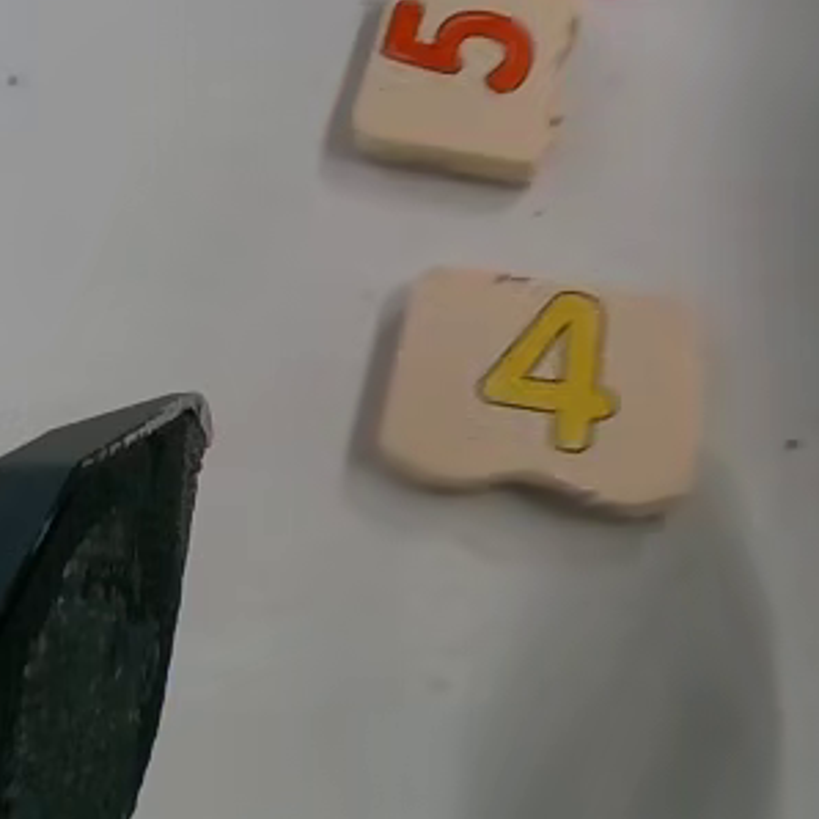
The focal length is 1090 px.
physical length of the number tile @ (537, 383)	3.6 cm
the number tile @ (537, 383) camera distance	12.5 cm
